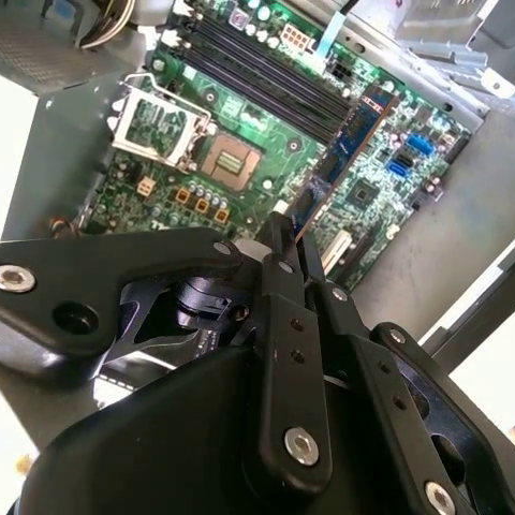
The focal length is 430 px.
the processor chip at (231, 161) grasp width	3.9 centimeters.
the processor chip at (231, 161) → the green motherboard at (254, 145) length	2.4 centimeters.
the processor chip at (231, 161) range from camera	34.8 centimeters.
